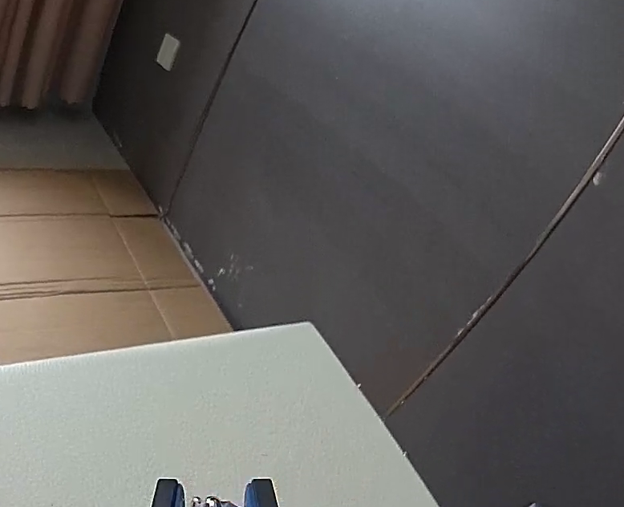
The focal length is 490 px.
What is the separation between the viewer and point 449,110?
65.8 centimetres

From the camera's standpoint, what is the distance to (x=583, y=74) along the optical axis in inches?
20.44

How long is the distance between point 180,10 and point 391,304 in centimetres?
93.3

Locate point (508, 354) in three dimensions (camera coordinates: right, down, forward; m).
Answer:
(0.255, 0.114, 0.589)

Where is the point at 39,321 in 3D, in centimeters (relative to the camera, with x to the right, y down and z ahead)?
(-47.2, 10.4, 76.4)

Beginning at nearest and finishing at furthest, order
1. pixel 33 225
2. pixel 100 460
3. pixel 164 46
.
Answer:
pixel 100 460
pixel 33 225
pixel 164 46

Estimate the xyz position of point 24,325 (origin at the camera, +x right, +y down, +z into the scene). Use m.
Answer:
(-0.490, 0.108, 0.740)

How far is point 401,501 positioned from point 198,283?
860 millimetres

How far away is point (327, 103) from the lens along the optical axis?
0.815 meters

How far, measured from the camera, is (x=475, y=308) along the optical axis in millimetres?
627

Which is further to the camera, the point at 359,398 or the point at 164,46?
the point at 164,46

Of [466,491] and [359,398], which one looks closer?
[359,398]

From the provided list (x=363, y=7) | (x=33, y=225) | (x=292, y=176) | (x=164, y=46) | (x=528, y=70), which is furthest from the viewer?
(x=164, y=46)

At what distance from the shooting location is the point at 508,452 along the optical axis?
57.2 centimetres

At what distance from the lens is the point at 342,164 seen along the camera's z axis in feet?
2.614

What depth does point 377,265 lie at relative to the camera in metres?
0.744

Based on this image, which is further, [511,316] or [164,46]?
[164,46]

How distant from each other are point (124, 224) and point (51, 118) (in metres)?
0.615

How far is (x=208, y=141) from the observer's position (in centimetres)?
106.1

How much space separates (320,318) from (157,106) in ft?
2.502

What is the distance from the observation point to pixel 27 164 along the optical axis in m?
1.142

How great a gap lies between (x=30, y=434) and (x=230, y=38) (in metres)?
0.991

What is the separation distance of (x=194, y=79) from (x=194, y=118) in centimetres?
10.0
